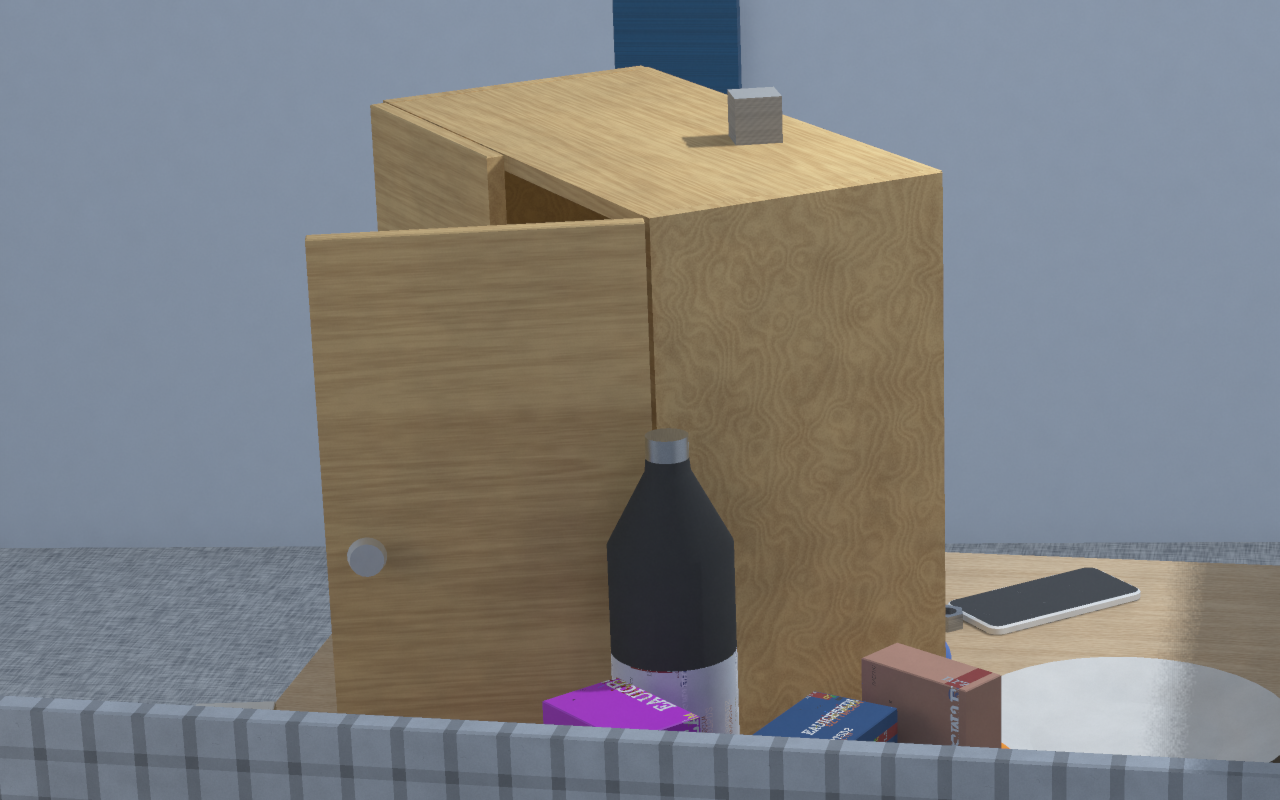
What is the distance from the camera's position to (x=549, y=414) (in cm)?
218.8

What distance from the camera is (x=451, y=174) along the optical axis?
2.429 m

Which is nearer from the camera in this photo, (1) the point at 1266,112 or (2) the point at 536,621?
(2) the point at 536,621

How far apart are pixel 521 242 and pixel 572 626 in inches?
11.18

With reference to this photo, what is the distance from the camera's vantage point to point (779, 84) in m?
5.066

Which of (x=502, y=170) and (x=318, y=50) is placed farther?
(x=318, y=50)

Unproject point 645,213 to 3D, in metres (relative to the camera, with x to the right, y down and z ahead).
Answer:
(0.004, -0.129, 2.176)

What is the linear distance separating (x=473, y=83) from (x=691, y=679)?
3.052 m

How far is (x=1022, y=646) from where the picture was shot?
258.3cm

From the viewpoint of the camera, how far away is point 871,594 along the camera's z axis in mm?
2326

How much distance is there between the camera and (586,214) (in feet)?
8.760

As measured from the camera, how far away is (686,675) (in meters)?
2.152

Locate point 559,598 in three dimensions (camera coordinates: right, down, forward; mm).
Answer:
(-57, 141, 2229)

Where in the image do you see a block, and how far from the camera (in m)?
[755,116], 2.364 m

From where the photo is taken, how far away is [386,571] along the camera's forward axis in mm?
2214

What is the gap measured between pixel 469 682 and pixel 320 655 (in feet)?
1.320

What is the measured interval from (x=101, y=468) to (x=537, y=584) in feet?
10.657

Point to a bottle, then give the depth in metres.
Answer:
[675, 590], 2.133 metres
